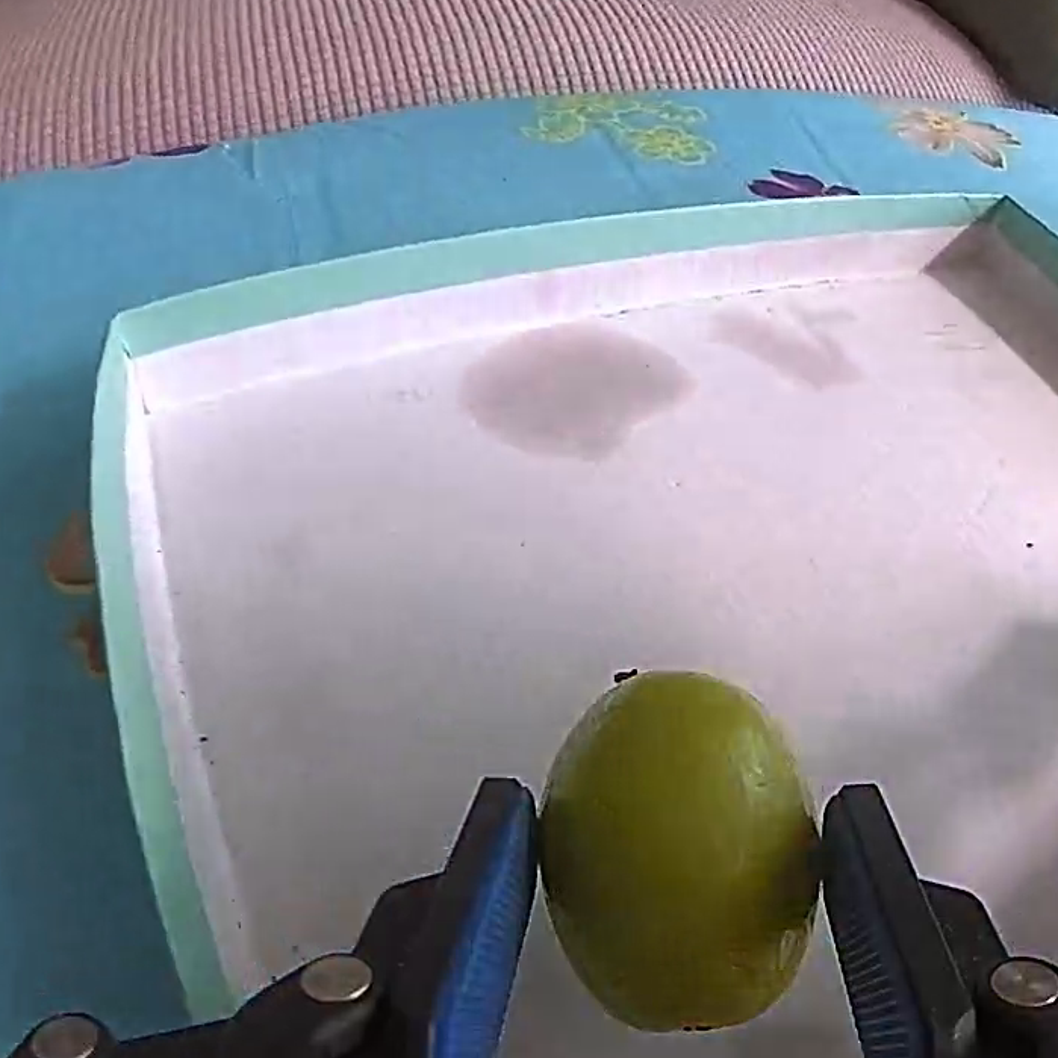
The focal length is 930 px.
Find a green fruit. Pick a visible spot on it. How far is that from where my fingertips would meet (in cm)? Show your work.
Where the fingertips would meet: at (667, 802), depth ≈ 13.1 cm
Green fruit: at (681, 849), depth ≈ 10.1 cm
Forward = object depth - fingertip depth = 10.1 - 13.1 = -3.0 cm
Right of the fingertips ≈ 0.2 cm
Down from the fingertips ≈ -0.2 cm
Distance = √(forward² + right² + down²) = √((-3.0)² + 0.2² + (-0.2)²) = 3.0 cm
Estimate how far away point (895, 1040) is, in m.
0.077
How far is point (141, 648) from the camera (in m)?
0.142
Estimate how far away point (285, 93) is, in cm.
34.9
